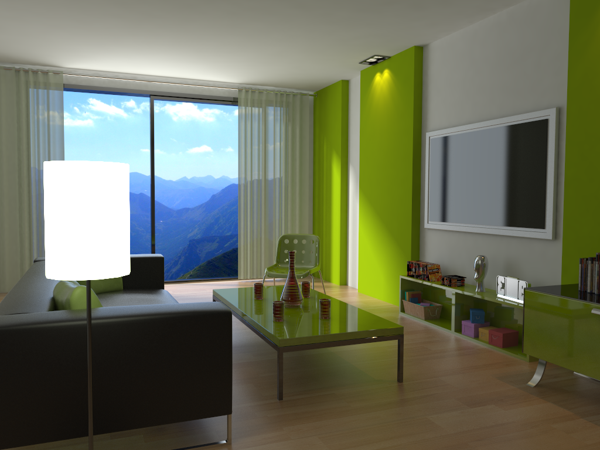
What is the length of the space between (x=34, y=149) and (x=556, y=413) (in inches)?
230

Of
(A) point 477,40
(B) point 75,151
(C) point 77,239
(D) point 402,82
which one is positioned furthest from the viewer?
(B) point 75,151

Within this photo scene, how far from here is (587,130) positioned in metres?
3.35

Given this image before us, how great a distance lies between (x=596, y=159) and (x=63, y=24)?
4.36m

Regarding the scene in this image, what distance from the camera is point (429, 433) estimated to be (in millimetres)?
2492

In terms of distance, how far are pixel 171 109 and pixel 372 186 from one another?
8.21m

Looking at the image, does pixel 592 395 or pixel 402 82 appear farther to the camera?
pixel 402 82

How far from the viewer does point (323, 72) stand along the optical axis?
625cm

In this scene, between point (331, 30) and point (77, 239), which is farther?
point (331, 30)

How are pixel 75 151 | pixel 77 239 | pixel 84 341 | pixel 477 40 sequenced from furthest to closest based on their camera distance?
pixel 75 151, pixel 477 40, pixel 84 341, pixel 77 239

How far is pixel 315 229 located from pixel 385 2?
3889 millimetres

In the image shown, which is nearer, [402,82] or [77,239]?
[77,239]

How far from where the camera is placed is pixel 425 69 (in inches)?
202

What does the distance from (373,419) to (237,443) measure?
0.71 metres

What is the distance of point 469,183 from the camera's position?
177 inches

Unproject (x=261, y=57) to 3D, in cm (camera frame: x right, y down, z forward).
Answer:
(-41, -180, 559)

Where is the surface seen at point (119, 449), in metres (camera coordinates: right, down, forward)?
(-0.80, 1.00, 2.32)

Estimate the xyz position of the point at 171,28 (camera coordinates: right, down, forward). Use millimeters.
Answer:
(-1149, -1756, 4642)

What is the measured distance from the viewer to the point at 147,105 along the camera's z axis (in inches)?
492

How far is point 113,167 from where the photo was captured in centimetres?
177

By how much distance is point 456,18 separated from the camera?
435 centimetres

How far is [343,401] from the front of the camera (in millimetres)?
2890

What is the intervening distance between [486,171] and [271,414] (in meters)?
2.74
